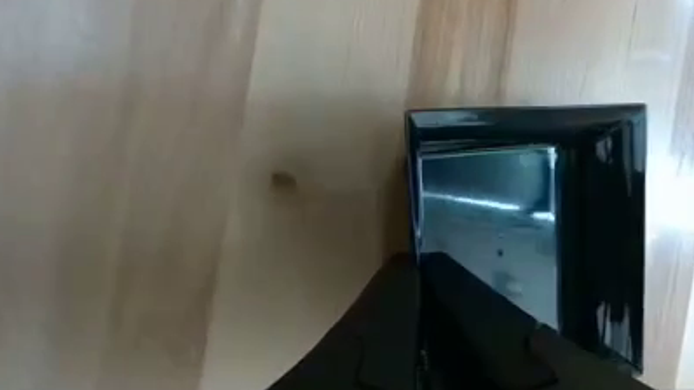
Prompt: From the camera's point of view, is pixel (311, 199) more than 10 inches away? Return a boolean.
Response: False

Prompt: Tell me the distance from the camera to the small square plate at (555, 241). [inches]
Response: About 5.1 inches

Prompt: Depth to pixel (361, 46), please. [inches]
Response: About 4.3 inches

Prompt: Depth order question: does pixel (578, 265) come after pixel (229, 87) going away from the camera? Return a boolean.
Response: True

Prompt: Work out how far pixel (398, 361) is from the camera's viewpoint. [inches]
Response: About 2.6 inches

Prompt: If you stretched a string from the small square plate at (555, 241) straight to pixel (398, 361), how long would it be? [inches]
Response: About 3.0 inches

